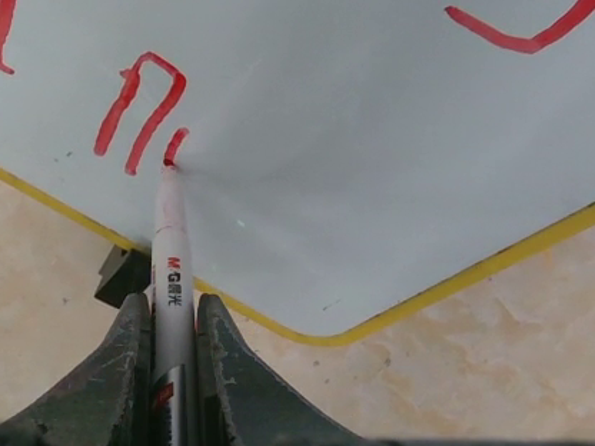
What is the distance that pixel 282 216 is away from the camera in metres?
0.188

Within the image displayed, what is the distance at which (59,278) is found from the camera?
0.242m

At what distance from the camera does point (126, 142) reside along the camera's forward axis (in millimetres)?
177

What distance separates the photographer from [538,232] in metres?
0.169

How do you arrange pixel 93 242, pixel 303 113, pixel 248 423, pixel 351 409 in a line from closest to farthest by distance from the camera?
pixel 248 423, pixel 303 113, pixel 93 242, pixel 351 409

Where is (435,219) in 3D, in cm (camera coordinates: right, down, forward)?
(3.6, -0.1, 17.4)

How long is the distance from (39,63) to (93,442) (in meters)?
0.127

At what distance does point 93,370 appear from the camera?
0.304ft

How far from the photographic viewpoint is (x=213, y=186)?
7.23 inches

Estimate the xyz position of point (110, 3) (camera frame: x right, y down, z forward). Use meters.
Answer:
(-0.044, -0.052, 0.142)

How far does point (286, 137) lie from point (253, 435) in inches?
4.03

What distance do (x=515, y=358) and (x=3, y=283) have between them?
0.230 metres

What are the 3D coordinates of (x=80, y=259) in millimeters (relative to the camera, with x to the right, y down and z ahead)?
(-89, 15, 243)

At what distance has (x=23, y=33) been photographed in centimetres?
15.4

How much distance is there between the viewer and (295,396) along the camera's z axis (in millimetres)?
89

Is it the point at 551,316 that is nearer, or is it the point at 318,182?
the point at 318,182

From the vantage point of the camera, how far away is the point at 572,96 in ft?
0.449

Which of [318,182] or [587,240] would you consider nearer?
[318,182]

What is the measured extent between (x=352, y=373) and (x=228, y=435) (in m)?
0.219

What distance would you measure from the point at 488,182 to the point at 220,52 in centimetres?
7.2

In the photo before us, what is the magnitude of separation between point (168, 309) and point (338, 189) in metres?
0.068

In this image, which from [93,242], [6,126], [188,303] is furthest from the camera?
[93,242]

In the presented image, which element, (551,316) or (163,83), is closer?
(163,83)
